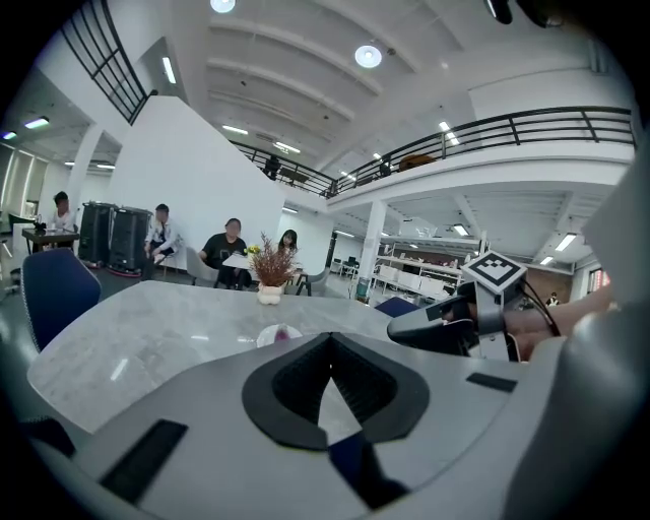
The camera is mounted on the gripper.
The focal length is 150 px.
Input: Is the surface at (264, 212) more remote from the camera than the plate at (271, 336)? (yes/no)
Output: Yes
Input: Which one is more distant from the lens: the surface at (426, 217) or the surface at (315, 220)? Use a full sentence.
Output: Between the surface at (426, 217) and the surface at (315, 220), the more distant from the lens is the surface at (315, 220).
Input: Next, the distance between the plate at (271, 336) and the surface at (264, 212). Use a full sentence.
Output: The surface at (264, 212) lies at a distance from the plate at (271, 336) of about 4.07 metres.
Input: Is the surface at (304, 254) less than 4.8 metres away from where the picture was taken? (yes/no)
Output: No
